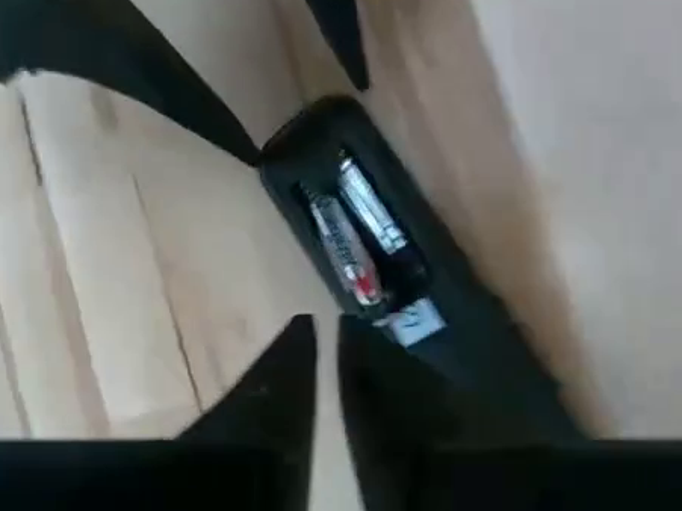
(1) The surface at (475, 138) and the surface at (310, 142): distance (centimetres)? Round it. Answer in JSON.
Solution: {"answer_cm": 5}
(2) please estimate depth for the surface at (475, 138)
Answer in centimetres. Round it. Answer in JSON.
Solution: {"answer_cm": 15}
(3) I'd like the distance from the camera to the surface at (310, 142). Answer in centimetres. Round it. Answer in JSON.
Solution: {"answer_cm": 16}
